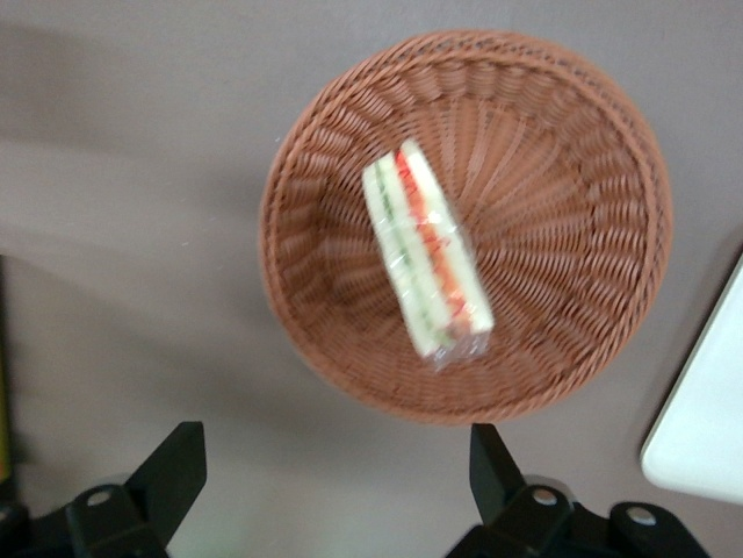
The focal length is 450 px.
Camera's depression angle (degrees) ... 70
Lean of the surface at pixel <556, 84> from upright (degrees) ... 28
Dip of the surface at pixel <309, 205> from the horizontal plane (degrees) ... 62
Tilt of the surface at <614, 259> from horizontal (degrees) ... 62
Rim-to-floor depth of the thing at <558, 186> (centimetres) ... 4.5
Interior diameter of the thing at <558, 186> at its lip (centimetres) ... 27.2
